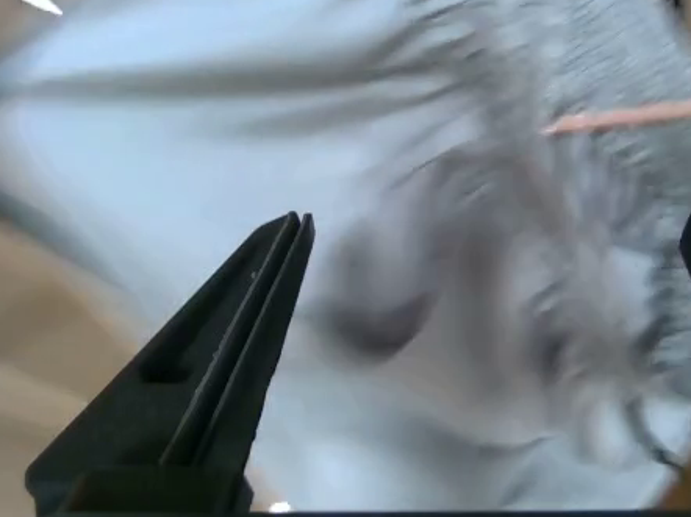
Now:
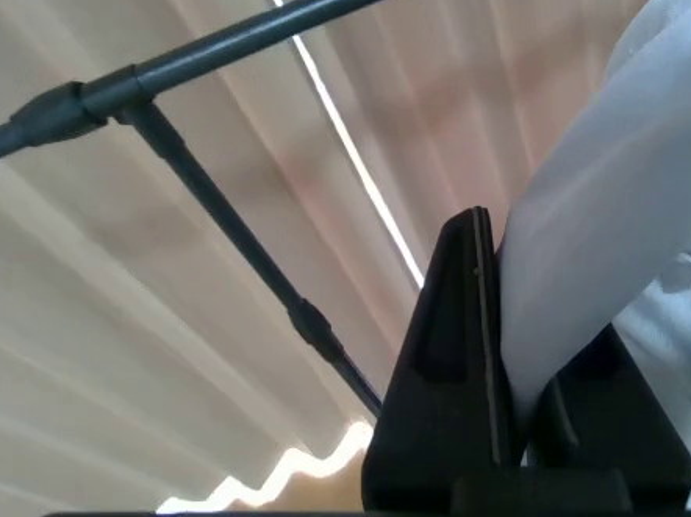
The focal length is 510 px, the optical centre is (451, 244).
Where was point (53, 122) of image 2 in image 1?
out of view
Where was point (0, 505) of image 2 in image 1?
out of view
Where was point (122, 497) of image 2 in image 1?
out of view
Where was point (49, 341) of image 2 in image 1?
out of view
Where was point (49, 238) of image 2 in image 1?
out of view
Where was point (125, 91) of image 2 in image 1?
out of view
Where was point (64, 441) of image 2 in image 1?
out of view
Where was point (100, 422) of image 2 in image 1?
out of view
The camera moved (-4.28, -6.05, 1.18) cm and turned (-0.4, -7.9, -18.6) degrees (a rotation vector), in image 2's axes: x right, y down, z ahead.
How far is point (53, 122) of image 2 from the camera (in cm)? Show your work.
Same point in image 1: out of view, so can't triangulate
Depth ≈ 34.6 cm
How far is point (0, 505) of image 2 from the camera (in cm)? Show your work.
Same point in image 1: out of view, so can't triangulate
Depth ≈ 103.0 cm
